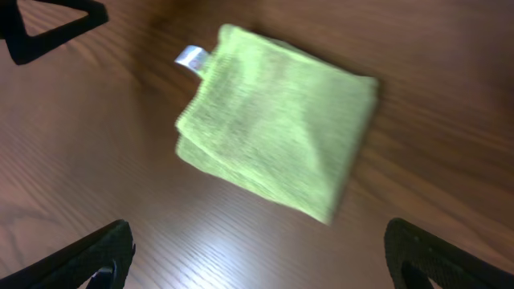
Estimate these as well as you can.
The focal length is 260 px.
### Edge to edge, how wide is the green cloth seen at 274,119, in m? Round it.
0.14 m

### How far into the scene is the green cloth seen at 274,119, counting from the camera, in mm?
223 mm

